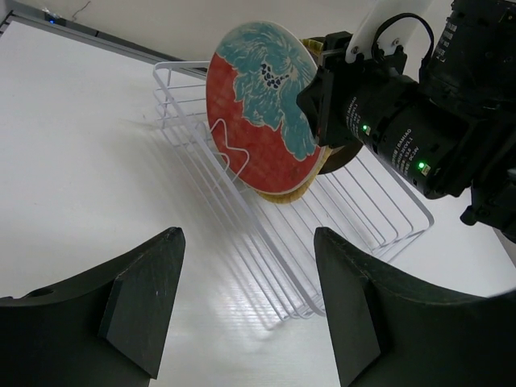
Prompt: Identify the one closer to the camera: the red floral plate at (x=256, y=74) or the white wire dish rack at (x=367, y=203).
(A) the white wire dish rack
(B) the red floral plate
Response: B

